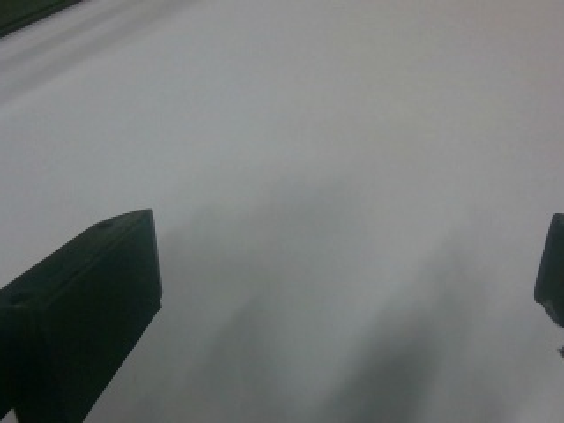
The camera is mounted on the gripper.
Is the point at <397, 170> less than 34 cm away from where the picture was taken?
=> yes
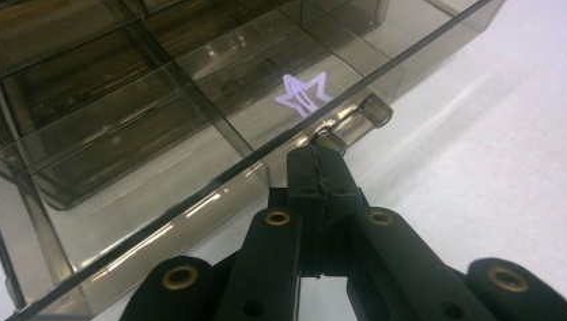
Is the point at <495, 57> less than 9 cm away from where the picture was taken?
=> no
